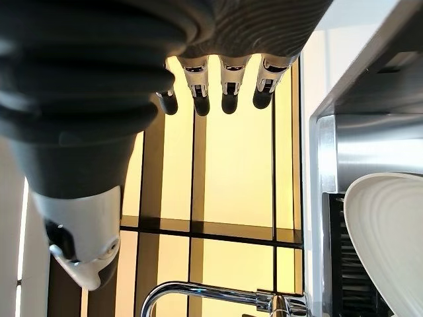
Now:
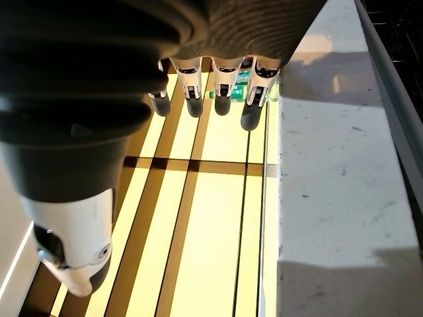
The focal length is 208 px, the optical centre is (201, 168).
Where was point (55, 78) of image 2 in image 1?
on the gripper
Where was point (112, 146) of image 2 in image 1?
on the gripper
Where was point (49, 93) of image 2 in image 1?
on the gripper
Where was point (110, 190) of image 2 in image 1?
on the gripper
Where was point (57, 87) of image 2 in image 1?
on the gripper
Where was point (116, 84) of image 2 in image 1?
on the gripper
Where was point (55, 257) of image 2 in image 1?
on the gripper
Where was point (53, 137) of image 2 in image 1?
on the gripper
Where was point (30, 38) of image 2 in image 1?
on the gripper
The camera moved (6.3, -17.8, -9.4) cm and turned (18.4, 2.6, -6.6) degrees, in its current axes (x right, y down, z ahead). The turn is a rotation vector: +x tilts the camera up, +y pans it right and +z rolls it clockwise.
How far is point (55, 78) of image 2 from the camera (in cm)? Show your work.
Same point in image 1: it moves with the camera, so can't triangulate
Depth: about 4.8 cm
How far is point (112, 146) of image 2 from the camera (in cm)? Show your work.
Same point in image 1: it moves with the camera, so can't triangulate
Depth: about 6.2 cm
